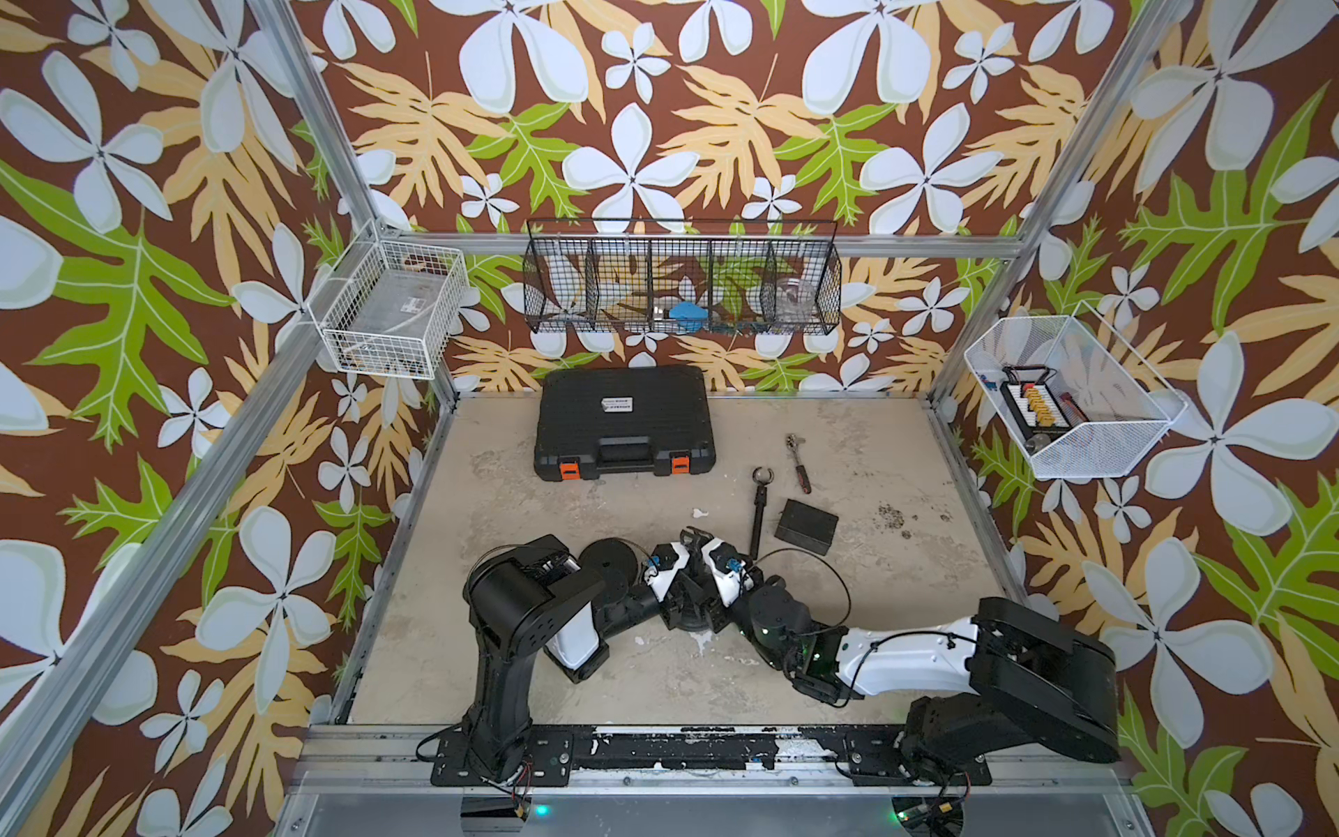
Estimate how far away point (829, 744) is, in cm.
77.6
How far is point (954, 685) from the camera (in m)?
0.502
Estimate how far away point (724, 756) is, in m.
0.767
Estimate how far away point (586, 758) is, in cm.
76.4
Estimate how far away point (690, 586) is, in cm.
75.2
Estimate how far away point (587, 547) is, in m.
0.963
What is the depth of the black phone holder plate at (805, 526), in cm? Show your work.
Opposite edges: (778, 516), (832, 537)
Actual size ≈ 10.5 cm
Size in pixels = sqrt((832 - 778)^2 + (537 - 516)^2) = 58 px
Focal length ≈ 510 px
Distance from the camera = focal length * actual size / size in pixels = 510 * 10.5 / 58 = 92.3 cm
